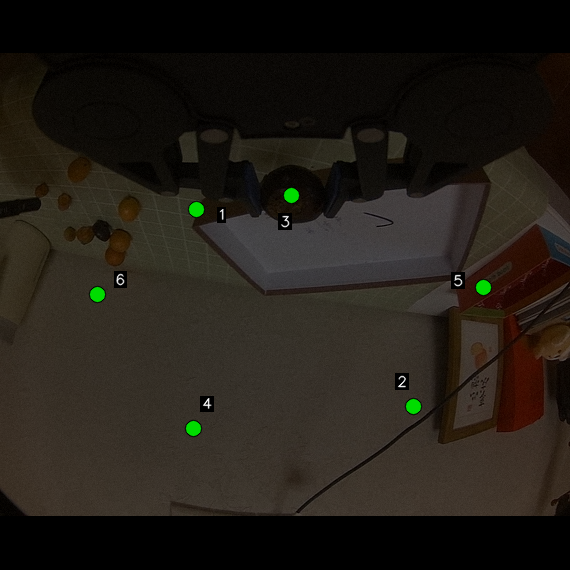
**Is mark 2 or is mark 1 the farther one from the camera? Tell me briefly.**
Mark 2 lies farther out.

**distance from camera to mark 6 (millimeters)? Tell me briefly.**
Maybe 484 mm.

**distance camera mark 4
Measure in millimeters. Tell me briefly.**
The depth is 429 mm.

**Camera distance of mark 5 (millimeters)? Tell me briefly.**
I'd estimate 393 mm.

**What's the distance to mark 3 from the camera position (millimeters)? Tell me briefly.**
Depth: 130 mm.

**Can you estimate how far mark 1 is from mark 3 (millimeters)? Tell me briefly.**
That's roughly 248 mm.

